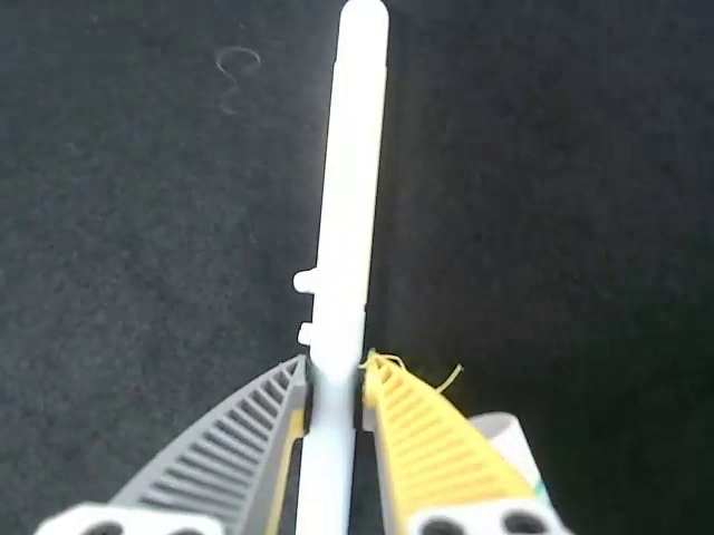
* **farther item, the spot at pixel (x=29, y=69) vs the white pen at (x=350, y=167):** spot at pixel (x=29, y=69)
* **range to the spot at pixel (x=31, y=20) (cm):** 18.9
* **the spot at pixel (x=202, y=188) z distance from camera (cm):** 18.8
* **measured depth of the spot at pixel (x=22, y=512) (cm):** 19.9
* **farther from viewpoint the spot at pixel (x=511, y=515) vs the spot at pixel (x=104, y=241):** spot at pixel (x=104, y=241)
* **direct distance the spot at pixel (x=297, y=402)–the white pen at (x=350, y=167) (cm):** 6.5
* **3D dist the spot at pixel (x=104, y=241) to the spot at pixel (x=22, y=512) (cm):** 11.3
